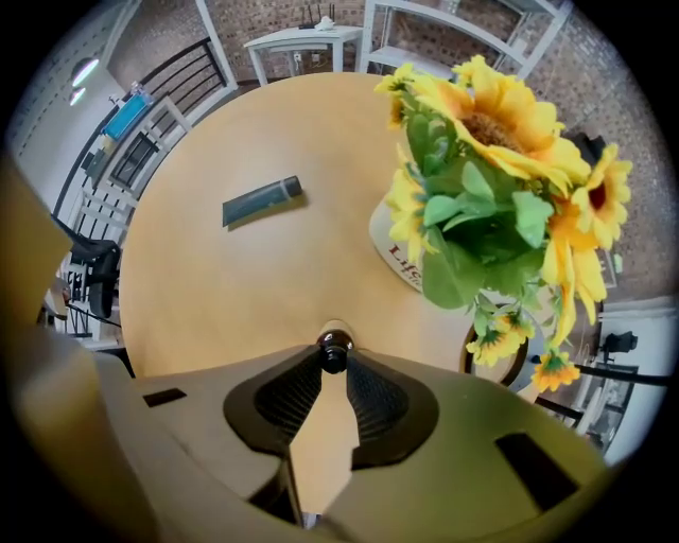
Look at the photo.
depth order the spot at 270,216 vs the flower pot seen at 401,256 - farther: The spot at 270,216.
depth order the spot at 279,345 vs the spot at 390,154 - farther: The spot at 390,154.
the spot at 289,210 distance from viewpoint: 19.7 centimeters.
